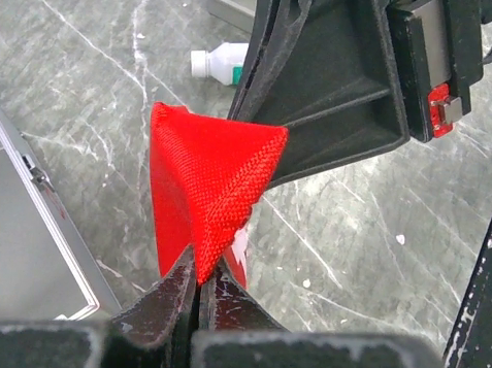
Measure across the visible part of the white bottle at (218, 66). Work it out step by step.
Real size ≈ 3.6 cm
Edge pixels: (218, 79), (219, 45)
Size in pixels = √((219 − 218)² + (79 − 45)²) = 34 px
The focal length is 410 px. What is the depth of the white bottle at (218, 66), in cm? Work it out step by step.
Distance from the camera = focal length × real size / size in pixels = 410 × 3.6 / 34 = 43.4 cm
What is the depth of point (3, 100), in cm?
46.2
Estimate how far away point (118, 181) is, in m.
0.421
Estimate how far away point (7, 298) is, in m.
0.369
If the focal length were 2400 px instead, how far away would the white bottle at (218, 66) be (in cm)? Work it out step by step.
Distance from the camera = focal length × real size / size in pixels = 2400 × 3.6 / 34 = 254.1 cm
